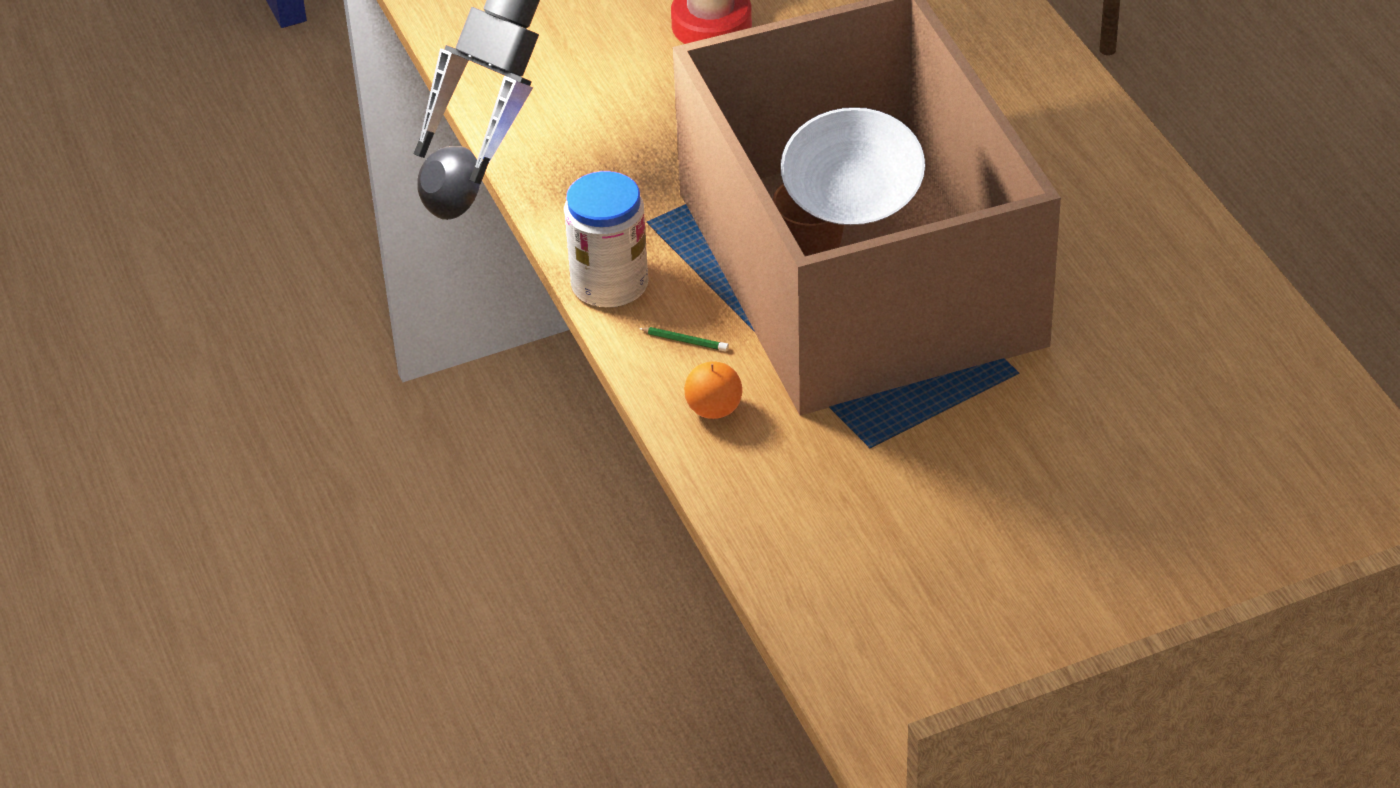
Give me the depth of the pencil seen at x=686, y=338.
[A] 18 ft
[B] 11 ft
[C] 6 ft
[D] 4 ft
B
farther from camera: the surface at x=1169, y=217 than the surface at x=603, y=711?
[A] Yes
[B] No
B
Looking at this photo, what's the depth of the jar seen at x=606, y=239?
[A] 5 ft
[B] 11 ft
B
How far is the pencil seen at x=686, y=338 from the bowl seen at x=852, y=166, in feet?
1 ft
